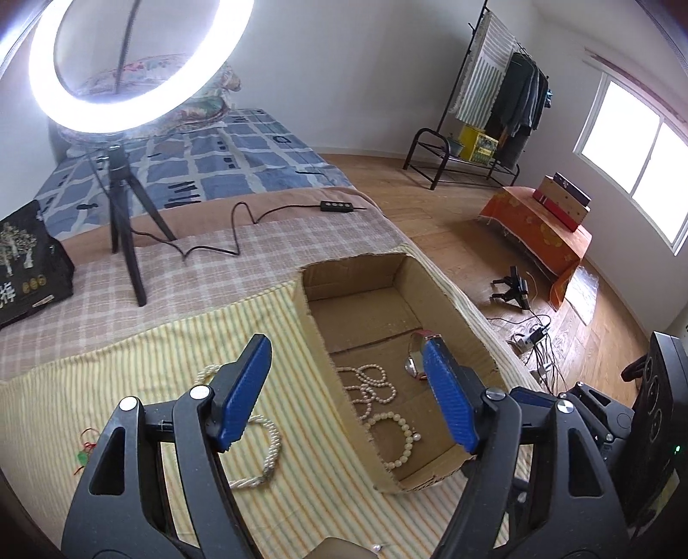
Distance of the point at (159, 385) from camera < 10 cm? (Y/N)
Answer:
N
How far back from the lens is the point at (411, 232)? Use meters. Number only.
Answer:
1.215
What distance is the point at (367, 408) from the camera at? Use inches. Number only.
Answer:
9.8
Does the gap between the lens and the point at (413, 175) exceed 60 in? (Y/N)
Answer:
Y
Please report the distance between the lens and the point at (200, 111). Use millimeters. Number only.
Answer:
752
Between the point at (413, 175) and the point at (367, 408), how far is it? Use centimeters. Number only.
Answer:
185.7
